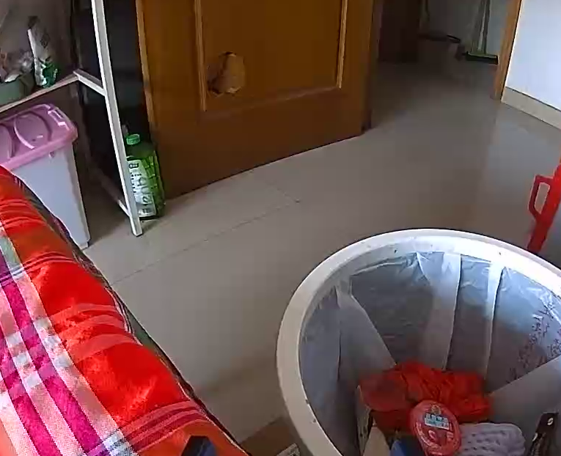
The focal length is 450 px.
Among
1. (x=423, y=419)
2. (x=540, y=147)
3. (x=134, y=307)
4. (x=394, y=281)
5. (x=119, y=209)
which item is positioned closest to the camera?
(x=423, y=419)

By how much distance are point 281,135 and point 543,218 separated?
808mm

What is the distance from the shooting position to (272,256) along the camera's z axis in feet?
3.50

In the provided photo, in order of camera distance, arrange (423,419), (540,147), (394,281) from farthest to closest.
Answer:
(540,147)
(394,281)
(423,419)

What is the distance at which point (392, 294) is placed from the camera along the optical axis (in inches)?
13.54

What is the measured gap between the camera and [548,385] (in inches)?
11.60

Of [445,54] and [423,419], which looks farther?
[445,54]

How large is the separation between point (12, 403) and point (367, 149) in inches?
59.19

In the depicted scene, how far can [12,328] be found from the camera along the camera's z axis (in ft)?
0.64

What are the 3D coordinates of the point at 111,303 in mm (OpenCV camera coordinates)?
(-93, 38, 235)

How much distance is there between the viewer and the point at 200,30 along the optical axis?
3.544 feet

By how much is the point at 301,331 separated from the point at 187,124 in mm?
1037

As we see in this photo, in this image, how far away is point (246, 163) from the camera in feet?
4.52

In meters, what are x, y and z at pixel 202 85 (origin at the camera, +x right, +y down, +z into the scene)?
(-0.208, -0.391, 1.167)

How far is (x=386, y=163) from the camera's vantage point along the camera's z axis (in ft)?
4.86

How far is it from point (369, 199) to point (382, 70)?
4.843 feet

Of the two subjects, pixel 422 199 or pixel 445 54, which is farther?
pixel 445 54

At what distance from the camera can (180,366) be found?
0.81 meters

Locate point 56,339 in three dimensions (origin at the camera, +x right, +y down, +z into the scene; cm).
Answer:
(-10.7, 4.8, 19.1)

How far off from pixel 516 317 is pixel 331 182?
1.05 metres

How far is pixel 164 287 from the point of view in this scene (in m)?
0.98

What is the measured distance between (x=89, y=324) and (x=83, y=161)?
1.31 m

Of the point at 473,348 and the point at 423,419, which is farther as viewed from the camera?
the point at 473,348
